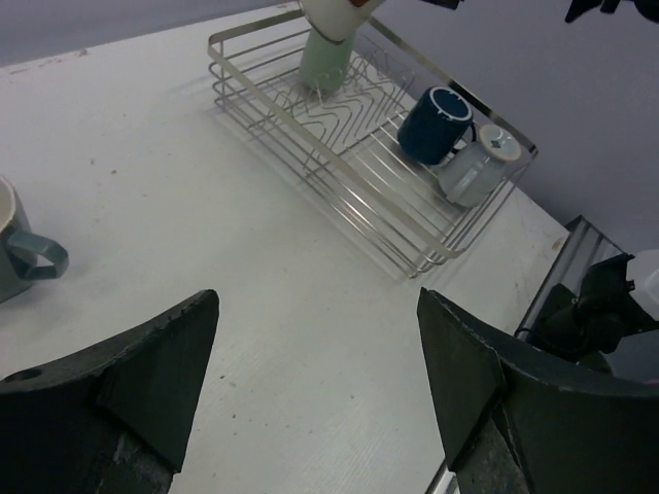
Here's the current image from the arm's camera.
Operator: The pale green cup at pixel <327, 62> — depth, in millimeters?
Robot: 602 mm or so.
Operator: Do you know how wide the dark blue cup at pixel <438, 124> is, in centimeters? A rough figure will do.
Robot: Just about 9 cm.
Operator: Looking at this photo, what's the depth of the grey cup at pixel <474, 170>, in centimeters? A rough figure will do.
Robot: Close to 57 cm.
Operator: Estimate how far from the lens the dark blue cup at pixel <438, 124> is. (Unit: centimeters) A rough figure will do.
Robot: It's 58 cm away.
